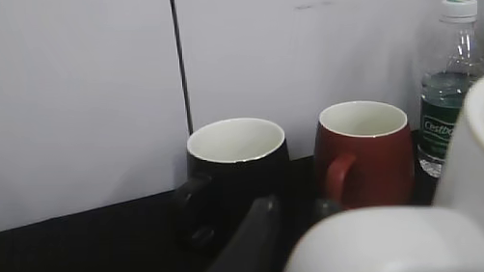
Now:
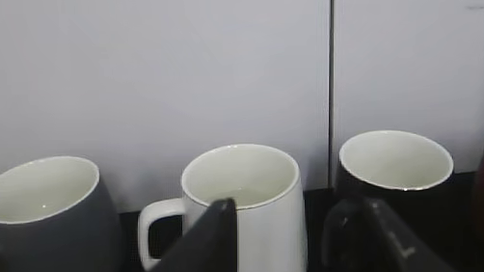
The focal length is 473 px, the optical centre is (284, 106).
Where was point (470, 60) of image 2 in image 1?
[307, 53]
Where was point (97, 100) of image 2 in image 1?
out of view
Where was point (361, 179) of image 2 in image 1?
[204, 161]
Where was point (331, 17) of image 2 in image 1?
[174, 23]
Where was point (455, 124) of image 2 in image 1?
[304, 112]
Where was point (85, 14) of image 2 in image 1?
out of view
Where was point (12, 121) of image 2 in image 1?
out of view
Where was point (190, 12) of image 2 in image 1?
[29, 26]
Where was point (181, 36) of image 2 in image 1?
[23, 50]
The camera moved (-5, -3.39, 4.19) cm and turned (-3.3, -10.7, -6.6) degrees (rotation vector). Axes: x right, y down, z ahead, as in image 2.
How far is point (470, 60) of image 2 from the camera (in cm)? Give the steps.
Match in image 1: (307, 53)
Lens distortion: small
Corrected for the turn = (307, 53) rotated by (3.3, 10.7, 6.6) degrees = (406, 32)
Disparity in x = 406 - 470 = -64 px
Pixels from centre = 406 - 284 = 122 px
Depth = (focal length * move right - pixels from centre * move ahead) / disparity = (473 * (-5) - 122 * 4.19) / (-64) = (-2365 - 511.18) / (-64) = -2876.18 / (-64) = 44.9 cm
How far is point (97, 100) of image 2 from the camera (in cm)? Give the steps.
Match in image 1: out of view, so can't triangulate
Estimated depth ~ 41.2 cm
